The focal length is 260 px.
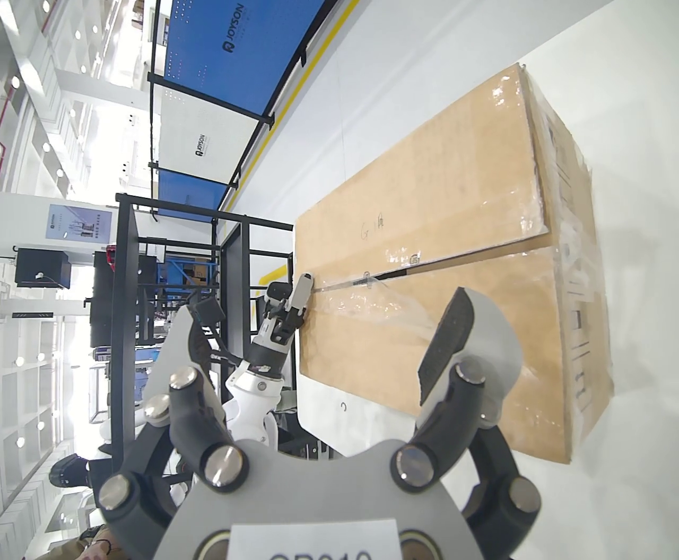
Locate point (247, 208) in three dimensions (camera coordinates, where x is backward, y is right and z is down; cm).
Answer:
(-333.0, -104.9, -105.6)

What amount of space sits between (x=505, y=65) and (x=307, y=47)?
1.98m

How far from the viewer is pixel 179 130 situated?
2.66m

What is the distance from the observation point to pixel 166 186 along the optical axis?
3.61 meters

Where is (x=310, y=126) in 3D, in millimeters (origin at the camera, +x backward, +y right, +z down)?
(-1989, -135, -1316)

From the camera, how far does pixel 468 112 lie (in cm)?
16.4

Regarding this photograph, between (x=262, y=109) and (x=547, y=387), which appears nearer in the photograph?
(x=547, y=387)

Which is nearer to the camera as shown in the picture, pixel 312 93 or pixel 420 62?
pixel 420 62

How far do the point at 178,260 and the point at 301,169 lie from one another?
2785 millimetres

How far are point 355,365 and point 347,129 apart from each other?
1732 millimetres

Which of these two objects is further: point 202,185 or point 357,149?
point 202,185

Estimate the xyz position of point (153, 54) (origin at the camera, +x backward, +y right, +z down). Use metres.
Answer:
(-1.888, -1.401, -1.939)

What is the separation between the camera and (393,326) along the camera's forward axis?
227 millimetres

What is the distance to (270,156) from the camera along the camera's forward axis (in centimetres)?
269.3

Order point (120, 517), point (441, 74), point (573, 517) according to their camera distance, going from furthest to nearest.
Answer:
point (441, 74) > point (573, 517) > point (120, 517)

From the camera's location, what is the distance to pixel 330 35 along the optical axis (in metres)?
1.77

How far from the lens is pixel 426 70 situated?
3.574ft

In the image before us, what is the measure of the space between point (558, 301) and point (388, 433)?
1.334 ft

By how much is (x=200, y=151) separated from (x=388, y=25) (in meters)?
2.56

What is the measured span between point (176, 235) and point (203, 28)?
3.11 m

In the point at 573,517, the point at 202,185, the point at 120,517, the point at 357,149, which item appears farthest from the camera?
the point at 202,185

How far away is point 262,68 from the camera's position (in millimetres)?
2090

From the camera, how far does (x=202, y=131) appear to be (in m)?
2.71
